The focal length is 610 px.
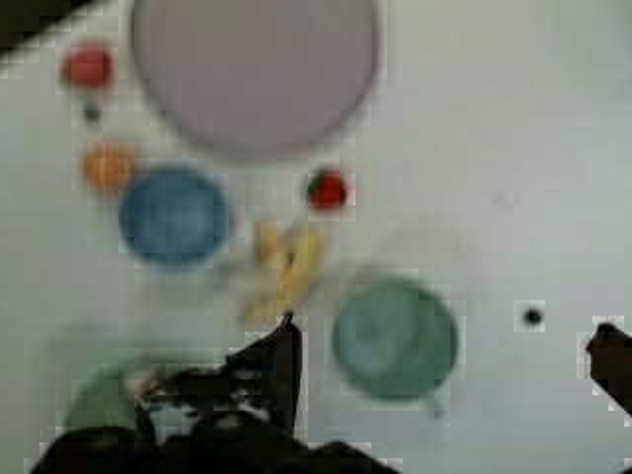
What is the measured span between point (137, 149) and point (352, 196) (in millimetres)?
225

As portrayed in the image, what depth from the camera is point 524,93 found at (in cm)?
62.6

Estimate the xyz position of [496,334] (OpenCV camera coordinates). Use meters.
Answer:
(0.185, 0.100, 0.622)

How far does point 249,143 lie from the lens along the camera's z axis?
0.622 meters

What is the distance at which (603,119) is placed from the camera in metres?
0.623

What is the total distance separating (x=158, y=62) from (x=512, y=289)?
0.425 m

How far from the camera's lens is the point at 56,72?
62.7 centimetres

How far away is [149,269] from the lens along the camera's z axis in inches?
24.81

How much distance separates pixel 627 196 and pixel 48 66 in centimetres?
60.6

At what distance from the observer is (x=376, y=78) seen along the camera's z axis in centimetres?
62.2

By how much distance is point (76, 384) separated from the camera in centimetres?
62.8

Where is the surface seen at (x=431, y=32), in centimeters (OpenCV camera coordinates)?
(11.9, -21.0, 62.5)

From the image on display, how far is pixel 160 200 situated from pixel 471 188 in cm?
31.7

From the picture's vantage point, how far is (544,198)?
626mm

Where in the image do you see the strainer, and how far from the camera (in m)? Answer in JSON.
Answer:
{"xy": [99, 401], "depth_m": 0.622}
